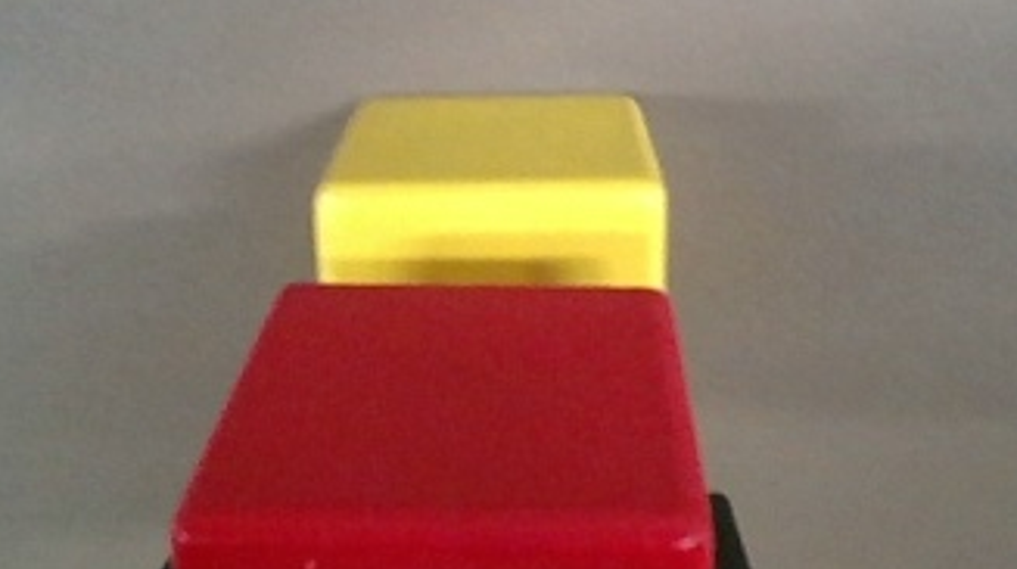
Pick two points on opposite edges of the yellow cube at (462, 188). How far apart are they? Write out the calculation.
Physical span ≈ 4.8 cm
Endpoints: (322, 186), (664, 193)
Span in pixels = √((664 - 322)² + (193 - 186)²) = 342 px
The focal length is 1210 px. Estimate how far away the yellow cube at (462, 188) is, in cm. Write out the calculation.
Depth = focal length · physical span / span in pixels = 1210 · 4.8 / 342 = 17.0 cm
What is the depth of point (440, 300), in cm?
15.1
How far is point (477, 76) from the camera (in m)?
0.22
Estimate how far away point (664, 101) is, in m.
0.22
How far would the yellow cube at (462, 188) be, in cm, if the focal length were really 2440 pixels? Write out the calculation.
Depth = focal length · physical span / span in pixels = 2440 · 4.8 / 342 = 34.2 cm
